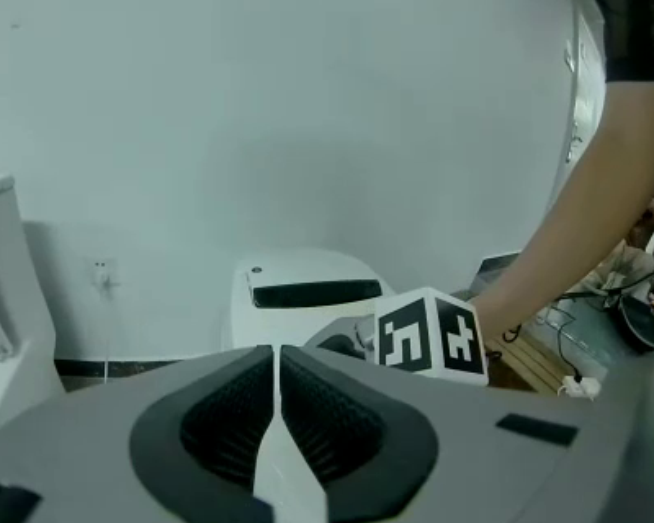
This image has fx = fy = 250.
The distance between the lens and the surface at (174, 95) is 40.5 centimeters.
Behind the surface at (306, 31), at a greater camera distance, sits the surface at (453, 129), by 36.4 centimeters.
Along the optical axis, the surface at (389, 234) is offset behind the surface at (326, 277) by 30.3 centimeters.
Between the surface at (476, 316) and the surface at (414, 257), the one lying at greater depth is the surface at (414, 257).
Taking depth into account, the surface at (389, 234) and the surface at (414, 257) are 21.0 centimeters apart.
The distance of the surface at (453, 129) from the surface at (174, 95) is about 93.0 centimeters.
